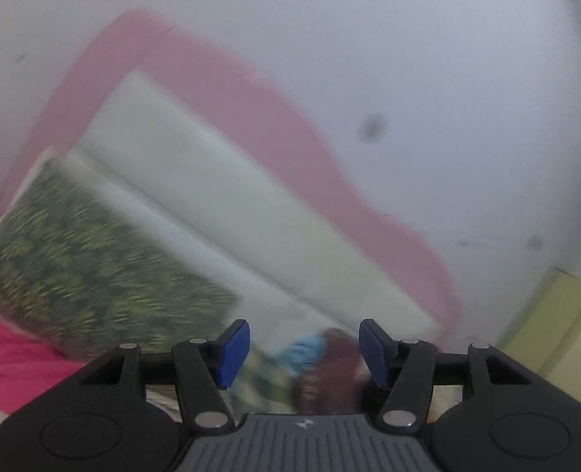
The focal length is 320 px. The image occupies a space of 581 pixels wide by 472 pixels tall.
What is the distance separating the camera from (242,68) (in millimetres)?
619

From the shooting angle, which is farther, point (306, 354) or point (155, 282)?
point (306, 354)

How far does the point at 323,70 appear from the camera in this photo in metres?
0.68

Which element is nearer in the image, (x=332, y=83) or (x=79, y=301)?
(x=79, y=301)

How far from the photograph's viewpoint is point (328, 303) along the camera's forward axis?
82.7 cm

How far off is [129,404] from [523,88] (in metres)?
1.37

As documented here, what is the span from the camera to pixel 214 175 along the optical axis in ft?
2.11

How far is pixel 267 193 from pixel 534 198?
3.950ft

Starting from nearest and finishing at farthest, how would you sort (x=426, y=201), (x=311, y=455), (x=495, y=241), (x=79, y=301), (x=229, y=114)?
1. (x=311, y=455)
2. (x=79, y=301)
3. (x=229, y=114)
4. (x=426, y=201)
5. (x=495, y=241)

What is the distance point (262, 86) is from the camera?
2.120ft

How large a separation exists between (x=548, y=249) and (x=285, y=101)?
5.170 feet

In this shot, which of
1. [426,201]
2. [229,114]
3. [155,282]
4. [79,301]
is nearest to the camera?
[79,301]

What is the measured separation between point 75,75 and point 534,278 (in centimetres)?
201.6

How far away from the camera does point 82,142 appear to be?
0.52 m

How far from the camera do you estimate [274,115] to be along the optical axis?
0.67m

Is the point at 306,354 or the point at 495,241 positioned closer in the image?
the point at 306,354

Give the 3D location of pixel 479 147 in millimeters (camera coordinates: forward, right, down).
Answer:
(913, 628, -304)

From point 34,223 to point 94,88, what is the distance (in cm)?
30.5

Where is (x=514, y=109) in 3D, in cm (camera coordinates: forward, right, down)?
(90.9, 81.9, -48.2)

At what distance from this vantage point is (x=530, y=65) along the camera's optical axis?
0.86 metres

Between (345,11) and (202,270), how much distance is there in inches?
27.11

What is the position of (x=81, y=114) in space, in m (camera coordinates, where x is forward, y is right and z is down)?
(0.500, -0.411, -0.241)

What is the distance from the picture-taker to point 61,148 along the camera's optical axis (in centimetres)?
50.0
